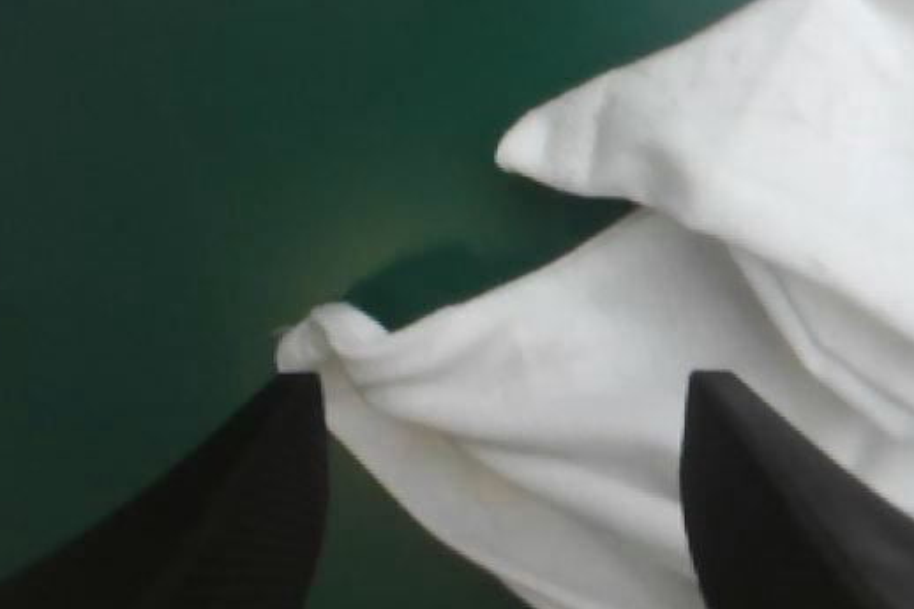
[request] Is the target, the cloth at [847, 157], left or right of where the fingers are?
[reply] right
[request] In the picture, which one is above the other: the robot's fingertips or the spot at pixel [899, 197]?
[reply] the spot at pixel [899, 197]
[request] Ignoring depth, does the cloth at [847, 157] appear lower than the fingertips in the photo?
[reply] no
